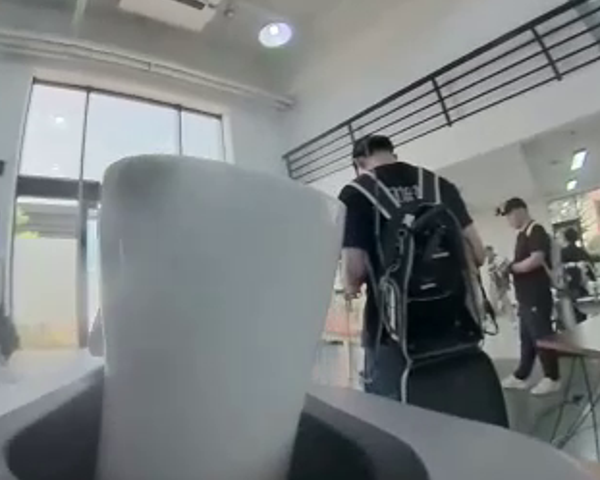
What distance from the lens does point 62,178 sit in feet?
12.535

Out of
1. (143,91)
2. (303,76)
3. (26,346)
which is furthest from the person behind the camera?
(303,76)

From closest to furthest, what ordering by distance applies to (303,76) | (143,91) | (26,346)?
(26,346), (143,91), (303,76)

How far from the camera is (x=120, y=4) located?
11.336 feet

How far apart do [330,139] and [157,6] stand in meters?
4.499

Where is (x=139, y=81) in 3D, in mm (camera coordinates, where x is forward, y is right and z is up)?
(4880, -3133, 3366)

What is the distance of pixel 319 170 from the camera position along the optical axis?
6.809 metres

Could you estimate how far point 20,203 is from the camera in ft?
10.588

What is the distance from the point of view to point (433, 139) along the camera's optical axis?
4971mm

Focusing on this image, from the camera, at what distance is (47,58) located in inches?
135.70

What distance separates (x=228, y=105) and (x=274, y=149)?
1.632 m

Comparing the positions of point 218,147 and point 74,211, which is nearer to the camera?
point 74,211

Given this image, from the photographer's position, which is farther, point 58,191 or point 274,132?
point 274,132

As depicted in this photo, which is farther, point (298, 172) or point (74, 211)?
point (298, 172)

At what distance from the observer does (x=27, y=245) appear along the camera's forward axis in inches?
129.83

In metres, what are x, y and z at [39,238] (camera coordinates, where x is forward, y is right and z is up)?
(3.456, -4.164, -0.035)

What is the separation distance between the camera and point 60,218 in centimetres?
376.5

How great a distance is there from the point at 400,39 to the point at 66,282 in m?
7.654

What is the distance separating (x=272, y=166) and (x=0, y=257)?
20.071ft

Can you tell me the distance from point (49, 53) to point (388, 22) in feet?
21.836

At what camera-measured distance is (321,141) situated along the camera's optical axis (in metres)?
6.722

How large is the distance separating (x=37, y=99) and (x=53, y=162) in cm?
139.5

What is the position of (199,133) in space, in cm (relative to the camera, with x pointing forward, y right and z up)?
(616.9, -221.1, 248.4)
